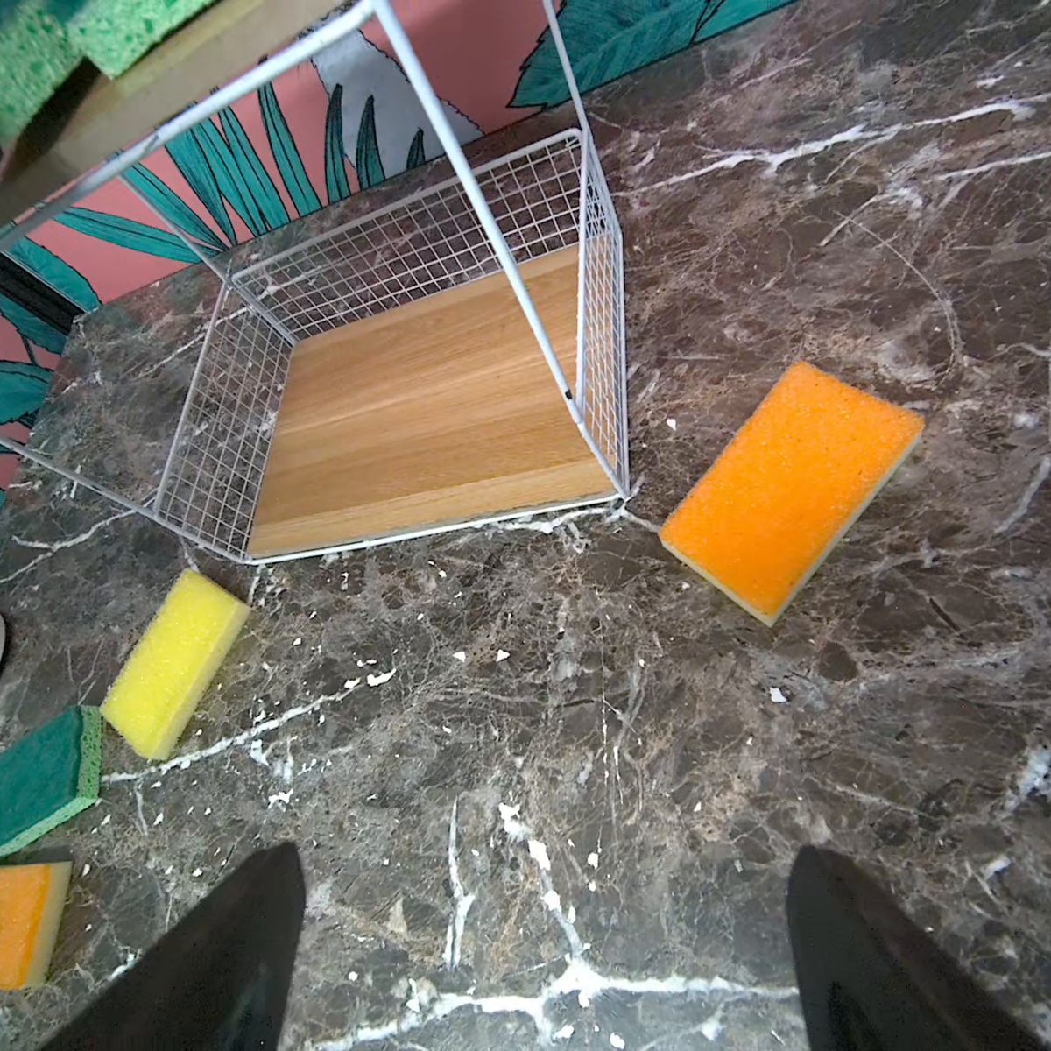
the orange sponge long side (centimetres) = 11.8
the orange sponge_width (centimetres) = 7.0
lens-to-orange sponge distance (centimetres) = 29.1
